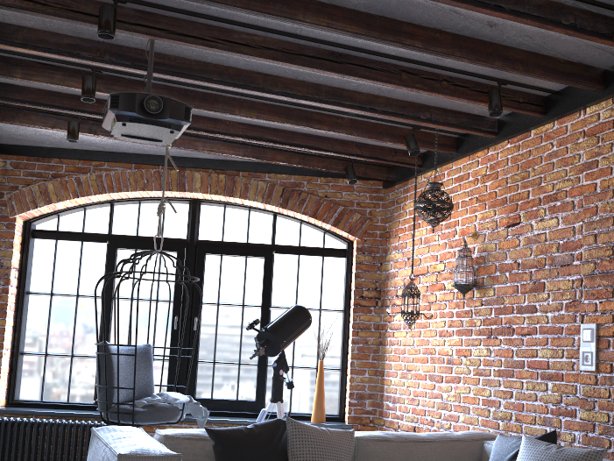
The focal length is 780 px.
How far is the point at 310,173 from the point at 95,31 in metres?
2.89

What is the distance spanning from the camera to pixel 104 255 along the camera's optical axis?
1716 inches

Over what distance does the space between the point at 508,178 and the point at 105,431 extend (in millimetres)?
2978

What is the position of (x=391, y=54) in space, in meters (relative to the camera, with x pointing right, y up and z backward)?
(0.47, 0.96, -4.28)

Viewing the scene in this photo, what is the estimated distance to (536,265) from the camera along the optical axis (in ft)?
15.5

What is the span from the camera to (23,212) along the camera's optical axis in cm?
663

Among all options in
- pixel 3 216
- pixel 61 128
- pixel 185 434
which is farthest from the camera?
pixel 3 216

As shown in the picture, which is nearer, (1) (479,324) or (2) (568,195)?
(2) (568,195)

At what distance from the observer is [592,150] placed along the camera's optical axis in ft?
14.3

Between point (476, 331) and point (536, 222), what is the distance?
0.92m

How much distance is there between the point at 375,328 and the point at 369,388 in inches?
20.5

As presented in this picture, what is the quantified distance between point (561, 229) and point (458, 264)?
0.94 meters

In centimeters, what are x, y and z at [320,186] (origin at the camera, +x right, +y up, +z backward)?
(12, 39, -684)

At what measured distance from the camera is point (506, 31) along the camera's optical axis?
3.89m

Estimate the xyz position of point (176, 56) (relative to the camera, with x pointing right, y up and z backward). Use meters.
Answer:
(-0.74, 0.98, -4.49)

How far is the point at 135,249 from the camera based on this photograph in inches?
272

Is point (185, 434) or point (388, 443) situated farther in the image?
point (388, 443)

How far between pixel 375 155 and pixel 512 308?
1749mm

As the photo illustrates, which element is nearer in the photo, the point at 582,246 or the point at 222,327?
the point at 582,246

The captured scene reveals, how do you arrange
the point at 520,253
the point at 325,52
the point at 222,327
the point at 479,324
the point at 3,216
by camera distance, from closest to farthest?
the point at 325,52, the point at 520,253, the point at 479,324, the point at 3,216, the point at 222,327

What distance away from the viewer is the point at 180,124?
3984 mm

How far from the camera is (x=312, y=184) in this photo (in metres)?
6.84

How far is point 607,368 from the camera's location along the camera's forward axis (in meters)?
4.04
